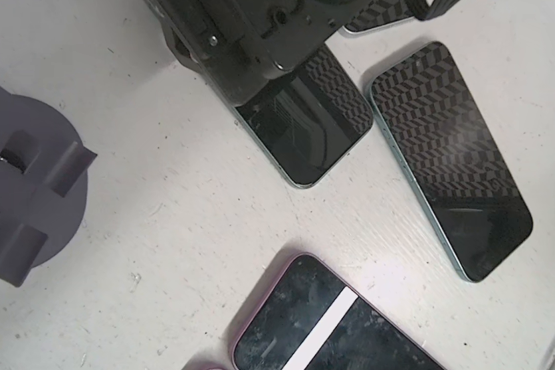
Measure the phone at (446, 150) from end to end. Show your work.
Actual size: about 14.3 cm
Edges: (401, 61), (502, 260)
Size in the image = sqrt((502 - 401)^2 + (260 - 61)^2) = 223 px
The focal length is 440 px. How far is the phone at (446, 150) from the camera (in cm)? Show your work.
Depth = focal length * actual size / size in the image = 440 * 14.3 / 223 = 28.2 cm
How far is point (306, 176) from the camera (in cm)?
26.5
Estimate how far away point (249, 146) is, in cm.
26.2
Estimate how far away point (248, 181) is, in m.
0.259
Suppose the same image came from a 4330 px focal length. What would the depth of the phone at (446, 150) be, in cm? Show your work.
Depth = focal length * actual size / size in the image = 4330 * 14.3 / 223 = 277.7 cm
